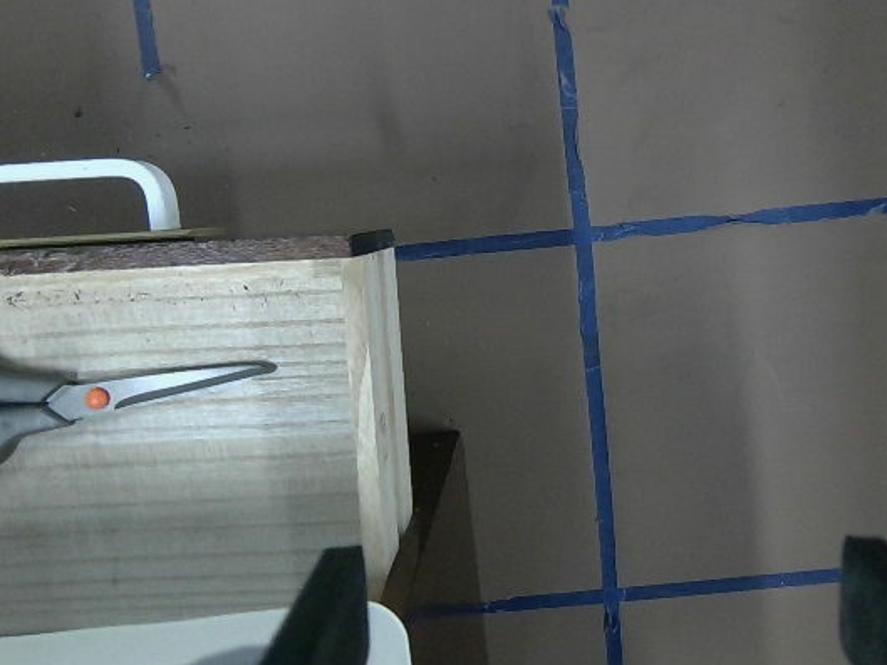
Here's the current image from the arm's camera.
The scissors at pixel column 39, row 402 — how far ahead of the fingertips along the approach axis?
About 198mm, forward only.
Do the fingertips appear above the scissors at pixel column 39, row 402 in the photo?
No.
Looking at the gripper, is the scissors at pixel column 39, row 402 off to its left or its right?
Left, no doubt.
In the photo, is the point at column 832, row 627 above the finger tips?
No.
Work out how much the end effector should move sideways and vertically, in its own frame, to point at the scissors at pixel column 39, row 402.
The gripper should go 245mm left and 22mm down.
